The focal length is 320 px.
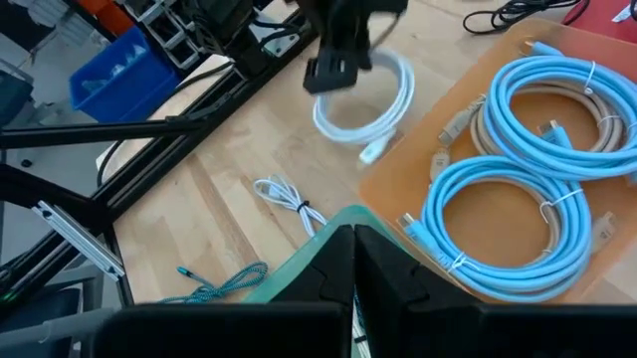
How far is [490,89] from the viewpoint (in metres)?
0.313

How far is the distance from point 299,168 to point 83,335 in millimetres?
992

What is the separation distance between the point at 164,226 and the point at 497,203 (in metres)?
0.453

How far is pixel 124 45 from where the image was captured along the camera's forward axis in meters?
2.050

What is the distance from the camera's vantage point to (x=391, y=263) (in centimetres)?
7.6

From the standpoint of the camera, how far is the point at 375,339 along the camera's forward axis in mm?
78

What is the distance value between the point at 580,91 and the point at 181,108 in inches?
23.47

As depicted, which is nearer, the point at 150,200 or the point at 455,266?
the point at 455,266

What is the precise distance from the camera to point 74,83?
207.1 cm

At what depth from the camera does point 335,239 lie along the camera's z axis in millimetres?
91

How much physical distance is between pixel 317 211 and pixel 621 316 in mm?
369

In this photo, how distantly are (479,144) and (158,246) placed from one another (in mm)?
452

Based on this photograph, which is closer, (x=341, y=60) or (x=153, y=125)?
(x=341, y=60)

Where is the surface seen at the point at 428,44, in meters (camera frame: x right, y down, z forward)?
(0.151, -0.192, 0.450)

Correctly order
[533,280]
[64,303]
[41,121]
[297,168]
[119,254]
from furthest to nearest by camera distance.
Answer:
[41,121] > [64,303] > [119,254] > [297,168] > [533,280]

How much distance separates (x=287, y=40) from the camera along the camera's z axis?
54.3cm

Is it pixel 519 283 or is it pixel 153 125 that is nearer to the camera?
pixel 519 283

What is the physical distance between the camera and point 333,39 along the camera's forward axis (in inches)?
13.32

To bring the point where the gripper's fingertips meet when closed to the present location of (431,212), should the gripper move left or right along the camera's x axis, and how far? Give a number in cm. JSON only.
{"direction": "right", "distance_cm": 9.2}

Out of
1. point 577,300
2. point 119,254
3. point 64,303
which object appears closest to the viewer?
point 577,300

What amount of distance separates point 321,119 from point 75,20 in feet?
8.203

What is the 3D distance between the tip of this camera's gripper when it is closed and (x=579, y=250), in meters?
0.232

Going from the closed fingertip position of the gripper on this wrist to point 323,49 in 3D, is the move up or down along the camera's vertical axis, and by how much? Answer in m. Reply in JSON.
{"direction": "up", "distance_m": 0.162}

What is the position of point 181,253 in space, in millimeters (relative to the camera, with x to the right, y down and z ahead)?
(-197, 102, 459)

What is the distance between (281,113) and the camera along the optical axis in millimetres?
504

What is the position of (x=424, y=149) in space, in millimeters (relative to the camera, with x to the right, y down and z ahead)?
(111, -34, 345)

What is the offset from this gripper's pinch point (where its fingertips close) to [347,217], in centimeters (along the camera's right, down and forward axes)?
(1.6, 1.6, 20.6)
